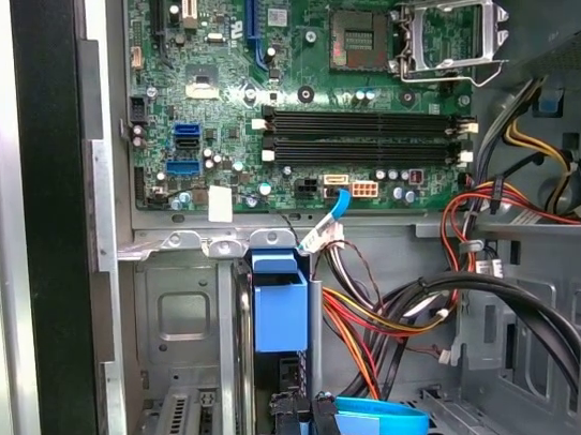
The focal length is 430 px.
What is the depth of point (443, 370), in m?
0.346
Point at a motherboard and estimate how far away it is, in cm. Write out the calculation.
Location: (274, 101)
Endpoints: (129, 106), (470, 106)
Apparent span = 470 − 129 = 341 px
Physical span ≈ 24.4 cm
Distance from the camera = focal length × physical span ÷ apparent span = 430 × 24.4 ÷ 341 = 30.8 cm
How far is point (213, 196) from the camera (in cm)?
24.7
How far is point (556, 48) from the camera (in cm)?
25.0
